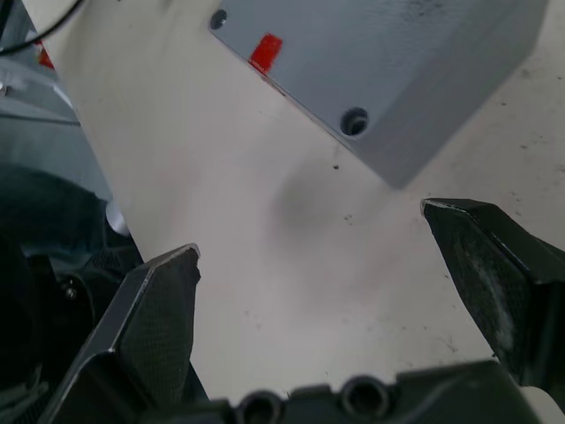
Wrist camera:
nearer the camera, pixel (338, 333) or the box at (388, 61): the box at (388, 61)
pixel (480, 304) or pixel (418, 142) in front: pixel (480, 304)
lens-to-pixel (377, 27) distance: 3.8 inches
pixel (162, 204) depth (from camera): 7.2 inches
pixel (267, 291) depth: 5.8 inches
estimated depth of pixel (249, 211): 6.2 inches
